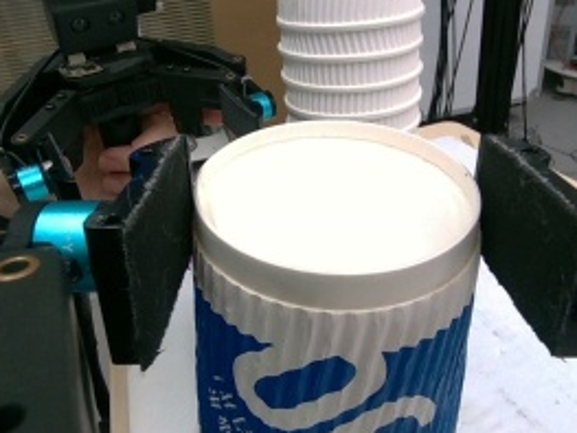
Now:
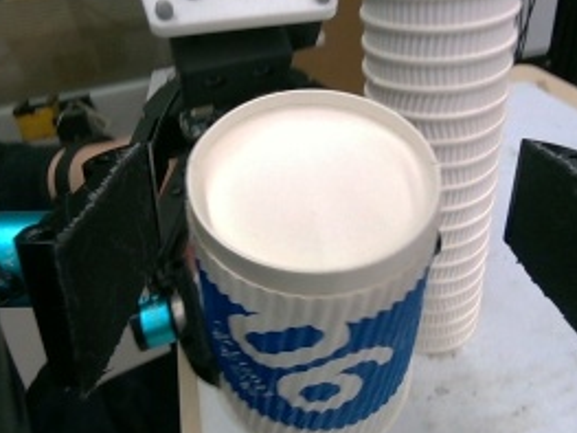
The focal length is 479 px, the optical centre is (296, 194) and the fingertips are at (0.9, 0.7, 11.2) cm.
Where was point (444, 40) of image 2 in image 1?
[358, 98]
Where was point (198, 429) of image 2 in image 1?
out of view
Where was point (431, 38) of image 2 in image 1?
[347, 96]
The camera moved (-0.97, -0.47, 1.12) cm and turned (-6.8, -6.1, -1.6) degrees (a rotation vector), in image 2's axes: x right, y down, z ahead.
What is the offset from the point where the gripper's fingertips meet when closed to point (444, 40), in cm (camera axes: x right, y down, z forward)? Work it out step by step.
Match in image 1: (358, 98)
Lens distortion: small
Corrected for the turn = (358, 98) rotated by (6.8, 6.1, 1.6) degrees = (417, 37)
Shift in x = 417 − 444 = -27 px
Pixels from centre = 417 − 296 = 121 px
Depth = (focal length × move right − pixels from centre × move ahead) / shift = (479 × (-0.97) − 121 × 1.12) / (-27) = (-464.63 − 135.52) / (-27) = -600.15 / (-27) = 22.2 cm
Right of the camera = (x − centre x) × depth / focal length = (444 − 296) × 22.2 / 479 = 6.9 cm
Down from the camera = (y − centre y) × depth / focal length = (40 − 194) × 22.2 / 479 = -7.1 cm
Offset = (right, down, depth) − fingertips = (6.9, -7.1, 22.2) − (0.9, 0.7, 11.2) = (6.0, -7.8, 11.0) cm
If I closed now, would that point be between the fingertips? no
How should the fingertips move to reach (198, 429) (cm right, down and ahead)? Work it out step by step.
Match in image 1: out of view, so can't triangulate
Depth by eye ≈ 32.0 cm
Right of the camera = (x − centre x) × depth / focal length = (198 − 296) × 32.0 / 479 = -6.5 cm
Down from the camera = (y − centre y) × depth / focal length = (429 − 194) × 32.0 / 479 = 15.7 cm
Offset = (right, down, depth) − fingertips = (-6.5, 15.7, 32.0) − (0.9, 0.7, 11.2) = (-7.4, 15.0, 20.8) cm
If I closed now, would that point be between the fingertips? no
